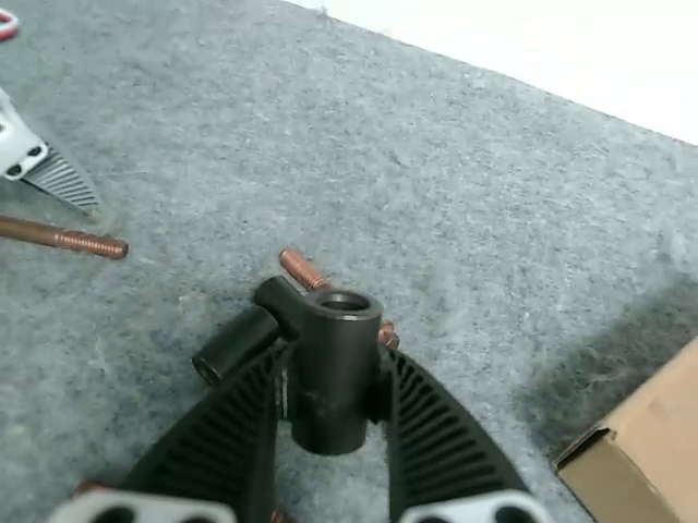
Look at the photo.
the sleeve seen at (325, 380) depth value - 4.5 inches
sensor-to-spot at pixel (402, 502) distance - 3.2 inches
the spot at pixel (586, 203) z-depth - 12.4 inches
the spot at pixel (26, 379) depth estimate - 7.4 inches
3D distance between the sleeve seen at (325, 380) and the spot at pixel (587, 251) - 8.7 inches
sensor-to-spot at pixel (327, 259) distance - 9.9 inches
